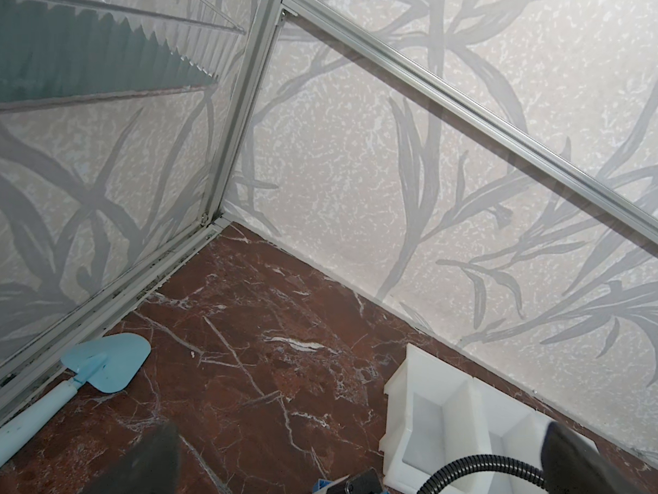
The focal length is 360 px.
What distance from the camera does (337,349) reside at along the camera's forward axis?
61.1cm

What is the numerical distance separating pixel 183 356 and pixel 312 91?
44.2 cm

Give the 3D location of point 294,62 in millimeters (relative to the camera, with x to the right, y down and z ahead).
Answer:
(-56, -295, 624)

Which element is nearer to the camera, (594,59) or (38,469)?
(38,469)

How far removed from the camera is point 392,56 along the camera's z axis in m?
0.57

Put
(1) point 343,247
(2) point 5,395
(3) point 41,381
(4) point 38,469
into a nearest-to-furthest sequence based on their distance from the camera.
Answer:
(4) point 38,469 → (2) point 5,395 → (3) point 41,381 → (1) point 343,247

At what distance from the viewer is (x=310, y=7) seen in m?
0.57

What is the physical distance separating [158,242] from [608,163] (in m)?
0.78

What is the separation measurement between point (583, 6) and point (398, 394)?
23.25 inches

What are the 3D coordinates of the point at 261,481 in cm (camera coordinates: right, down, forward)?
(-7.3, 24.4, 42.3)

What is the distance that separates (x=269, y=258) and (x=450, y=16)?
49.2cm

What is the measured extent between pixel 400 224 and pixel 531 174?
24.6 cm

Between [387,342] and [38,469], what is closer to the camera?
[38,469]

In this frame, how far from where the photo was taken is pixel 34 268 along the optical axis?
42.7 centimetres

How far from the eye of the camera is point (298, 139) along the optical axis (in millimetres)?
682

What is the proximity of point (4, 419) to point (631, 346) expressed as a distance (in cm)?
98.3

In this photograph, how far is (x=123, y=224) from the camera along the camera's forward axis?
0.55 m

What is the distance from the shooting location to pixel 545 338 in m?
0.73

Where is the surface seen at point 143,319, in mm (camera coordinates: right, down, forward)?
(-243, 89, 508)

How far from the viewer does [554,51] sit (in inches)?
20.63

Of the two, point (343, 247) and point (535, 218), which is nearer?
point (535, 218)

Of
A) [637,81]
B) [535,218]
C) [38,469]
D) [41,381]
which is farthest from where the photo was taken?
[535,218]

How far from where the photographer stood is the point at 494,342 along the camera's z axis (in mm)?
766
